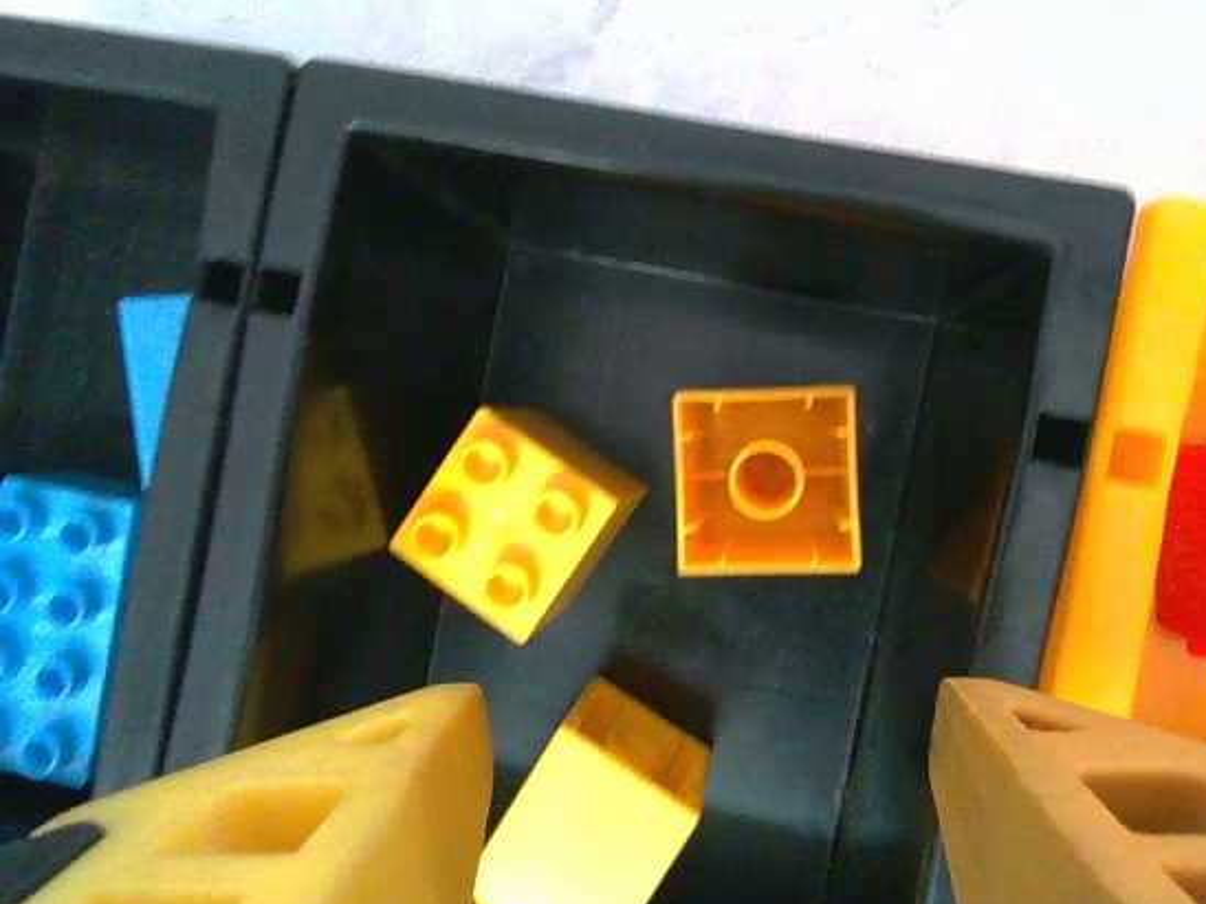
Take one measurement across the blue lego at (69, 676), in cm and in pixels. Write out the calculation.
Physical span: about 6.5 cm
Endpoints: (69, 482), (69, 784)
Span in pixels = 784 - 482 = 302 px
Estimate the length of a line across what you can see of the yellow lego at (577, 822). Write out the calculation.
Physical span: about 3.1 cm
Endpoints: (521, 788), (664, 875)
Span in pixels = sqrt((664 - 521)^2 + (875 - 788)^2) = 167 px
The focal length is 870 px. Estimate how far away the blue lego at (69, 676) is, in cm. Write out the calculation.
Distance from the camera = focal length * physical span / span in pixels = 870 * 6.5 / 302 = 18.7 cm
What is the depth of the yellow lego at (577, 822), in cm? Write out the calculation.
Distance from the camera = focal length * physical span / span in pixels = 870 * 3.1 / 167 = 16.1 cm
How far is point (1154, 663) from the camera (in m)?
0.185
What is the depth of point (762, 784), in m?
0.192
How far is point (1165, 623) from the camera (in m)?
0.179
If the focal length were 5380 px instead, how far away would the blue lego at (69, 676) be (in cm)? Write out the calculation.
Distance from the camera = focal length * physical span / span in pixels = 5380 * 6.5 / 302 = 115.8 cm
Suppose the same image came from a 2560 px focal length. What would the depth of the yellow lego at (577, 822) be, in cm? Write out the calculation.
Distance from the camera = focal length * physical span / span in pixels = 2560 * 3.1 / 167 = 47.5 cm
